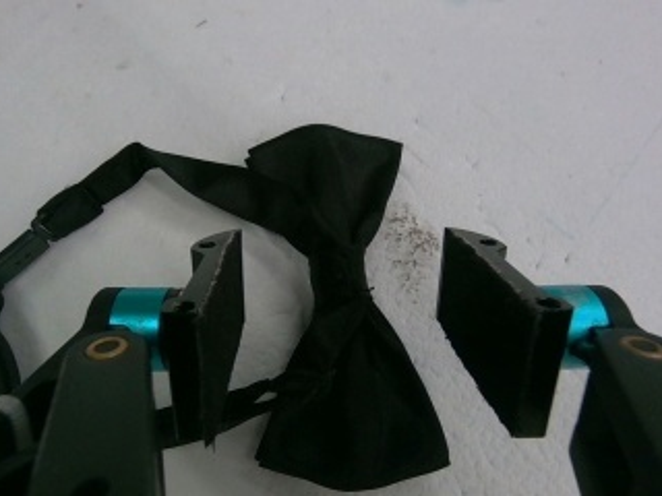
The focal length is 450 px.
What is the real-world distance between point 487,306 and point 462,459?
6.4 cm

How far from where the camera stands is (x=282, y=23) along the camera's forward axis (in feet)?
0.546

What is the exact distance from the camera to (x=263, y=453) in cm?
11.3

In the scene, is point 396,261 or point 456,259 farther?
point 396,261

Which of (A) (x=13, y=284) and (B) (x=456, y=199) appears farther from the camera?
(B) (x=456, y=199)

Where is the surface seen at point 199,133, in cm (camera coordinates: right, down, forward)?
(-4.4, -3.8, 14.7)

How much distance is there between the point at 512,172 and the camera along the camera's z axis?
160 mm

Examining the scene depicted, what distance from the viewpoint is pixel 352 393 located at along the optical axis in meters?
0.116

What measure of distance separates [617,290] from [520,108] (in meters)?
0.071

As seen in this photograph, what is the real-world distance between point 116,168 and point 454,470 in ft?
0.420

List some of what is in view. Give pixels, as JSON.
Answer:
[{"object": "black bow tie", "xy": [334, 311]}]

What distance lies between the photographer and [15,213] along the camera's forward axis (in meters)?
0.128

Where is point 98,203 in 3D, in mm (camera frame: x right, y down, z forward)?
(-70, -13, 129)

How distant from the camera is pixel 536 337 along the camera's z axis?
7.2cm

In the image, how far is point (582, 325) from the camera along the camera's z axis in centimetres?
7.8

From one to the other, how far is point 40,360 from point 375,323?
92 millimetres

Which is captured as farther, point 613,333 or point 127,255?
point 127,255

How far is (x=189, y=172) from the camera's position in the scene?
130mm
